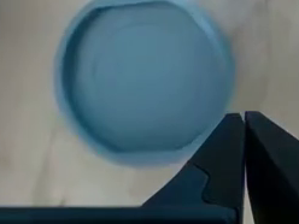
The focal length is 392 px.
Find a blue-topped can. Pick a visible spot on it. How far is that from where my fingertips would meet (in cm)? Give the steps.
Where the fingertips would meet: at (241, 129), depth ≈ 11.0 cm
Blue-topped can: at (144, 76), depth ≈ 15.1 cm
Ahead = object depth − fingertip depth = 15.1 − 11.0 = 4.1 cm
Right of the fingertips ≈ -3.4 cm
Down from the fingertips ≈ -1.3 cm
Distance = √(ahead² + right² + down²) = √(4.1² + (-3.4)² + (-1.3)²) = 5.5 cm
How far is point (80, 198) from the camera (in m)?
0.18
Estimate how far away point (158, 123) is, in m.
0.15
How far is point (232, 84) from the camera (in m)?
0.16
